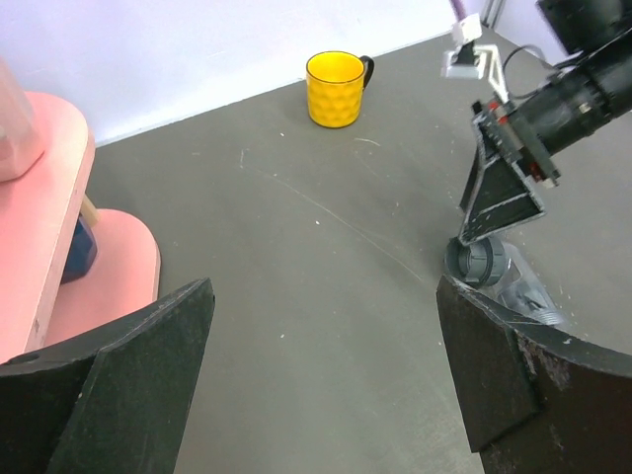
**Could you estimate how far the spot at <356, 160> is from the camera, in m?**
0.582m

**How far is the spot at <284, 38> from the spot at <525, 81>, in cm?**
45.0cm

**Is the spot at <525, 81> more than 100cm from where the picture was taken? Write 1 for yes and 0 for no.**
0

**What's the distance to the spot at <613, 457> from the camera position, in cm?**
6.1cm

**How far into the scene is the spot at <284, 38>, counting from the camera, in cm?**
67.0cm

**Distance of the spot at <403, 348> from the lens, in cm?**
41.1cm

